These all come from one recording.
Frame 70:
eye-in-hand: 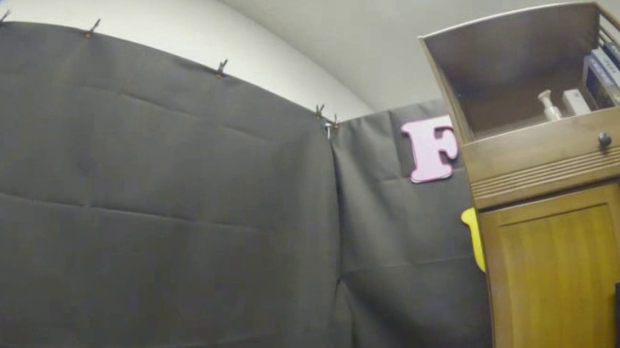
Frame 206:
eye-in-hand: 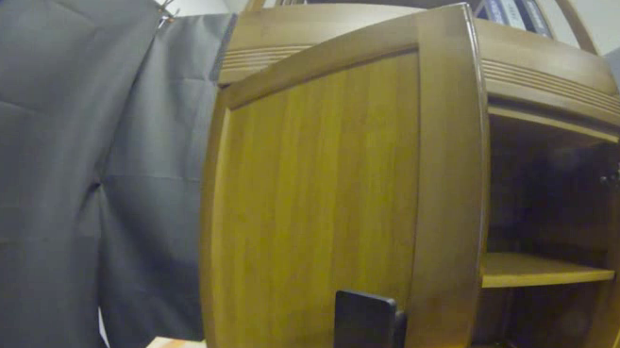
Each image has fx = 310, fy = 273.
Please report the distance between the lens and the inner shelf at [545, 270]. About 29.9 centimeters.
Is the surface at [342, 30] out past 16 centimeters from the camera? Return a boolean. true
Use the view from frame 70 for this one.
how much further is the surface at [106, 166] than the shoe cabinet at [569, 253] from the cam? I'd say 27.1 centimeters.
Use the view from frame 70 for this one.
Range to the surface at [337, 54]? Around 257.5 centimeters.
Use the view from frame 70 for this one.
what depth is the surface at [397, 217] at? I'd say 120.0 centimeters.
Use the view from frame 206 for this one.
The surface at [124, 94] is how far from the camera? It's roughly 94.9 centimeters from the lens.
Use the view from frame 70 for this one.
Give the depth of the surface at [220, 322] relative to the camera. The surface at [220, 322] sits about 69.8 centimeters away.
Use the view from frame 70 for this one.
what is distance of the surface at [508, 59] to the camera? That's 78.9 centimeters.
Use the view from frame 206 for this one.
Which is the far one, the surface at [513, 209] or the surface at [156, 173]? The more distant is the surface at [156, 173].
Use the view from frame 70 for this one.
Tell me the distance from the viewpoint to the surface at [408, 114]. The surface at [408, 114] sits about 143.9 centimeters away.
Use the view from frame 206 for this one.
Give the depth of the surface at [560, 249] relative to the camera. I'd say 40.8 centimeters.
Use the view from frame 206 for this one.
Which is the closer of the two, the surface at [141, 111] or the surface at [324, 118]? The surface at [324, 118] is in front.
